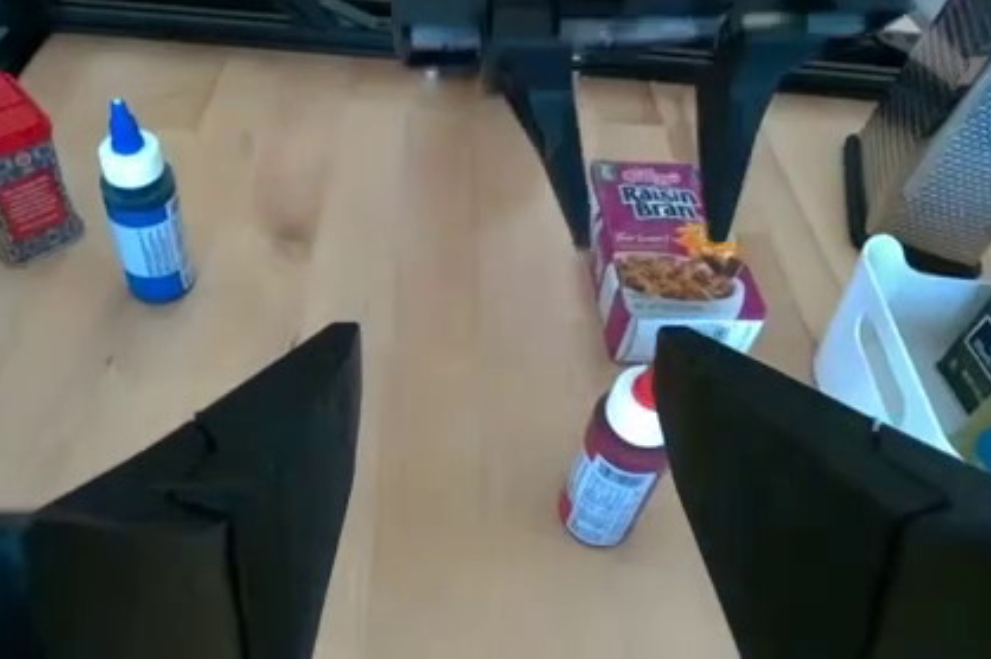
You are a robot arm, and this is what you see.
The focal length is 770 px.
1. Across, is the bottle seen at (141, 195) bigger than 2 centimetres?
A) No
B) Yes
B
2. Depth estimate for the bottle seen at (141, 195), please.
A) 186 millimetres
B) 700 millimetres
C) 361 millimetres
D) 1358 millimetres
C
